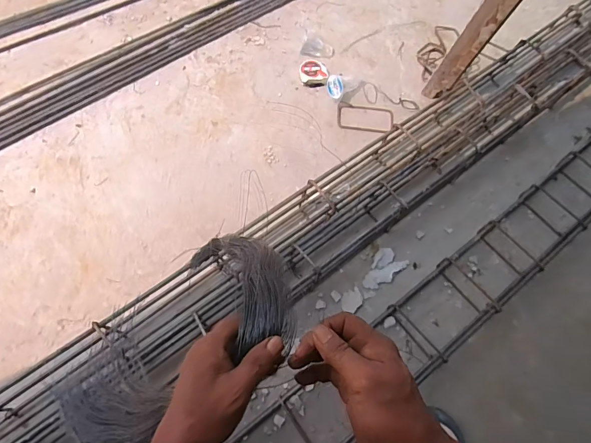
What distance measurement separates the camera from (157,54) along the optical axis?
118.6cm

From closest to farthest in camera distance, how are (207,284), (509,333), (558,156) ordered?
(207,284)
(509,333)
(558,156)

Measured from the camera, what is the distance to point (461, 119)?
990mm

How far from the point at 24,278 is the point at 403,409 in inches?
35.67

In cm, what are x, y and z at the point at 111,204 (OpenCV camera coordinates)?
(-46.2, -4.3, 94.9)

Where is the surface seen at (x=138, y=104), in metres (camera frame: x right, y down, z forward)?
(-0.455, -0.338, 1.095)

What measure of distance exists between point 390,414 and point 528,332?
2.461 ft

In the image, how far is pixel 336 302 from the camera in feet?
2.820

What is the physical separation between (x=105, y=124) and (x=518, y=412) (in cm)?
123.4

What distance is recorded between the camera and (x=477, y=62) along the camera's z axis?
4.026 feet

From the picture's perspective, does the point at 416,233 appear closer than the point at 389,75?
Yes

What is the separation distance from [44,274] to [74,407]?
0.381m

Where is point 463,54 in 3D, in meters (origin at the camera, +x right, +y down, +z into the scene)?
(0.438, -0.435, 0.986)

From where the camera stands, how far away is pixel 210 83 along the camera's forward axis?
1.139 meters

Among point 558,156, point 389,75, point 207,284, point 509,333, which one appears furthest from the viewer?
point 389,75

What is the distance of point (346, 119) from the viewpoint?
3.602 feet

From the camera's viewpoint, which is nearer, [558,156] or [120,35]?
[558,156]

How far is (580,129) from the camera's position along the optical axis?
1.127 metres

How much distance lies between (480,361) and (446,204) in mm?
386

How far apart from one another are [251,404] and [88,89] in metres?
0.988

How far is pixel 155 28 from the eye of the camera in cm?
123.7

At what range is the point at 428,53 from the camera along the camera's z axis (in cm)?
125.7

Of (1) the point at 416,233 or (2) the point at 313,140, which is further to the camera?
(2) the point at 313,140
